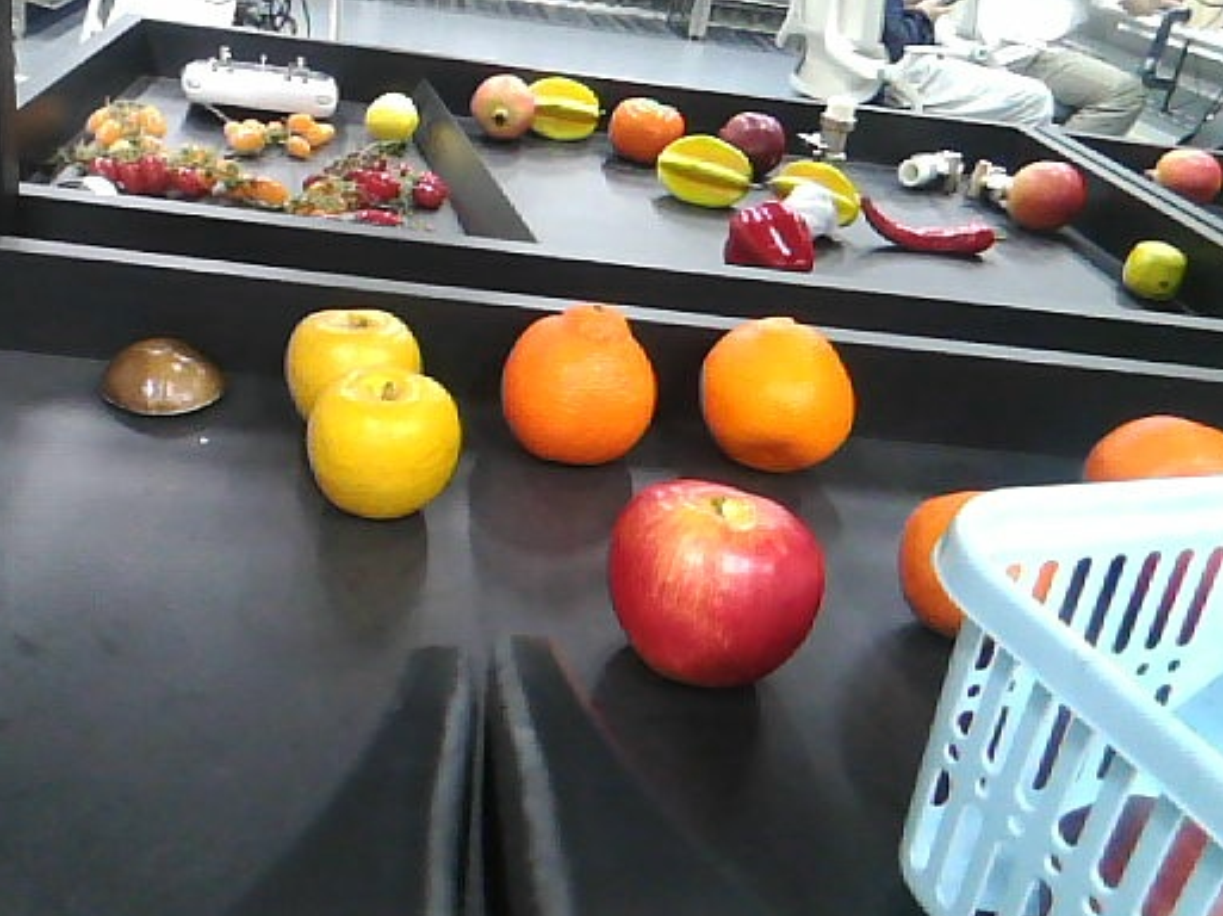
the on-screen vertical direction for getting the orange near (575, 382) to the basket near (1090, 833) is down
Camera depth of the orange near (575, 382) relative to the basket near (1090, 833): farther.
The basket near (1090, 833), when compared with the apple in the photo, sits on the right.
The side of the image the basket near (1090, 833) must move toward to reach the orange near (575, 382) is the left.
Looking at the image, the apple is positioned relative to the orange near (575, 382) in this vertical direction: down.
